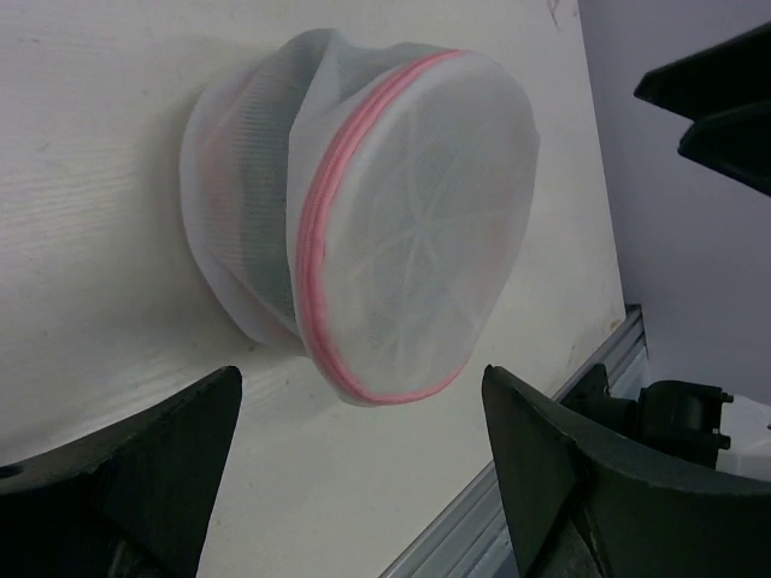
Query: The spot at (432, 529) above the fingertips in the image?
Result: No.
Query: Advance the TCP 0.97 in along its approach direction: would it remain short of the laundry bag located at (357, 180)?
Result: Yes.
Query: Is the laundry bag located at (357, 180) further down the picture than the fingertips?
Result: No.
